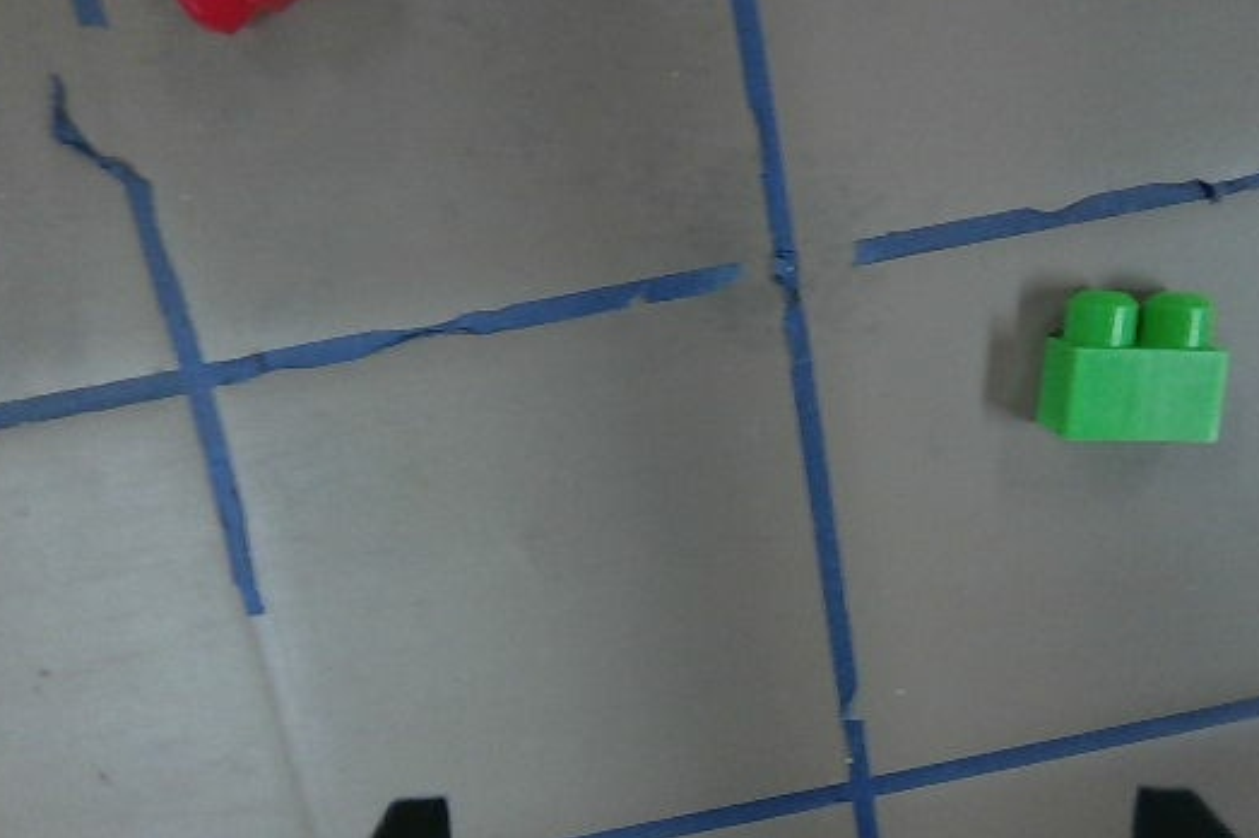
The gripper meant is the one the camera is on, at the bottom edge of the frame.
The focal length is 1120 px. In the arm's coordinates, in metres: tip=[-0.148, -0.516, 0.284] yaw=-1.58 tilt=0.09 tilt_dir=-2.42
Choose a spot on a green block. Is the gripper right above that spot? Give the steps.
Green block: at (1118, 381)
Spot straight below the gripper: (691, 434)
Offset right in the image ≈ 0.165 m
Offset up in the image ≈ 0.019 m
Image right, in the arm's axes = (cos(yaw), sin(yaw)) = (cos(-1.58), sin(-1.58)) = (-0.009, -1.000)
Image up, in the arm's axes = (-sin(yaw), cos(yaw)) = (1.000, -0.009)
Move = offset right * image right + offset up * image up = 0.165 * (-0.009, -1.000) + 0.019 * (1.000, -0.009) = (0.018, -0.165) m
Goal = tip + move = (-0.148, -0.516) + (0.018, -0.165) = (-0.130, -0.681) m
Length of the move = sqrt(0.018^2 + (-0.165)^2) = 0.166 m
Lined up (within 0.02 m)? 0.166 >= 0.02, so no
